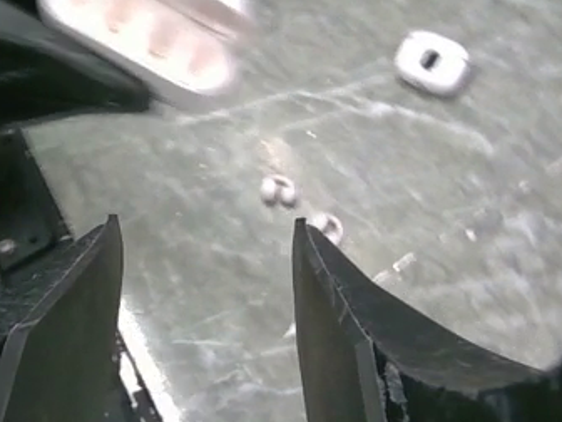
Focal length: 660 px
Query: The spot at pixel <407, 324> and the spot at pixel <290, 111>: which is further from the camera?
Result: the spot at pixel <290, 111>
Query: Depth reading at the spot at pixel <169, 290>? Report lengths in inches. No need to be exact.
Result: 19in
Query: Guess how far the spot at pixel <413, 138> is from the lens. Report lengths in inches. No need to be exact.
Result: 20in
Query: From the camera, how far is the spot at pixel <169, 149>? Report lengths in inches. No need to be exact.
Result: 21in
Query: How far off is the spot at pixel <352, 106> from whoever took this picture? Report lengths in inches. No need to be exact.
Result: 21in
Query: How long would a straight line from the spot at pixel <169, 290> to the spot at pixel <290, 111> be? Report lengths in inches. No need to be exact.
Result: 7in
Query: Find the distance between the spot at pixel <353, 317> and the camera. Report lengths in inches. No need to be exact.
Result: 4in
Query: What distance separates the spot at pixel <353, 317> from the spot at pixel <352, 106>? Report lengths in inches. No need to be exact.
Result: 18in
